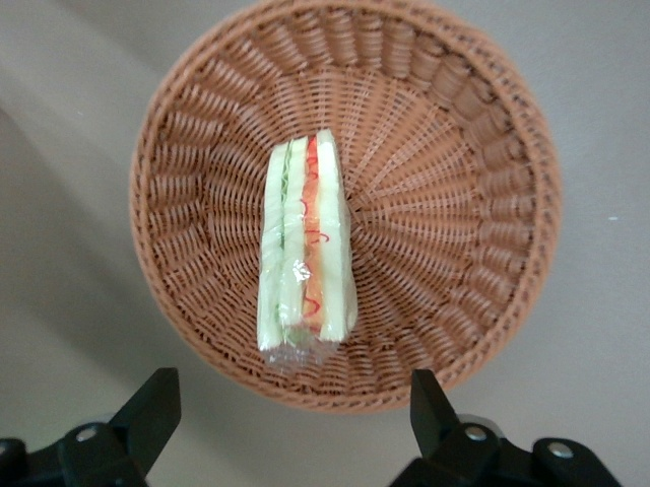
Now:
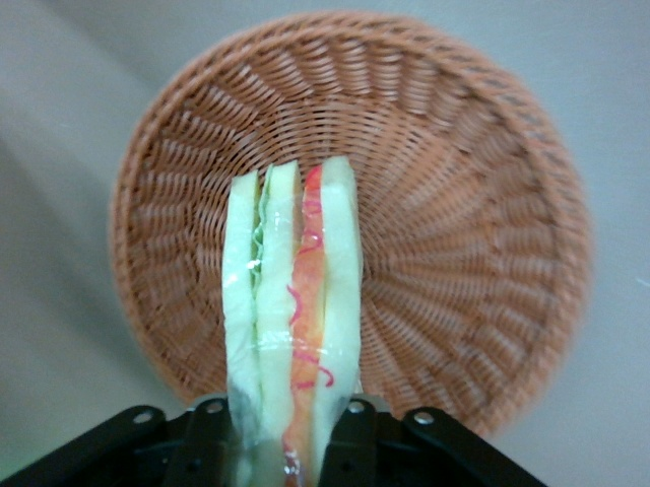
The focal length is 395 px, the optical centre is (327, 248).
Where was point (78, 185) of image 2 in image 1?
[95, 167]
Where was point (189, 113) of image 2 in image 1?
[199, 86]
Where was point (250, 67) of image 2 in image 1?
[251, 41]
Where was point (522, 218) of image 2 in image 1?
[501, 162]
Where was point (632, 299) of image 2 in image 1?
[603, 234]
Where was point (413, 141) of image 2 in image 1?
[399, 102]
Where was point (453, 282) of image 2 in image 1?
[443, 228]
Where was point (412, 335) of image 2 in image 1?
[410, 282]
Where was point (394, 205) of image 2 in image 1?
[385, 160]
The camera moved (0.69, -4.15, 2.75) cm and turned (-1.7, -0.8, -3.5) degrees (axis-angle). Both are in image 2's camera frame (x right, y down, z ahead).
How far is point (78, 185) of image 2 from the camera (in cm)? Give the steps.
Match in image 1: (95, 167)
Lens distortion: small
Corrected for the turn = (95, 167) rotated by (1.7, 0.8, 3.5) degrees = (106, 142)
Parallax in y = 142 − 185 = -43 px
Pixels from centre = 142 − 248 = -106 px
Depth = (focal length × move down − pixels from centre × move ahead) ÷ parallax = (395 × (-4.15) − (-106) × 2.75) ÷ (-43) = (-1639.25 − (-291.5)) ÷ (-43) = -1347.75 ÷ (-43) = 31.3 cm
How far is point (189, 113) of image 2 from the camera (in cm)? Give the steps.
Match in image 1: (199, 86)
Lens distortion: small
Corrected for the turn = (199, 86) rotated by (1.7, 0.8, 3.5) degrees = (214, 65)
Parallax in y = 65 − 113 = -48 px
Pixels from centre = 65 − 248 = -183 px
Depth = (focal length × move down − pixels from centre × move ahead) ÷ parallax = (395 × (-4.15) − (-183) × 2.75) ÷ (-48) = (-1639.25 − (-503.25)) ÷ (-48) = -1136 ÷ (-48) = 23.7 cm
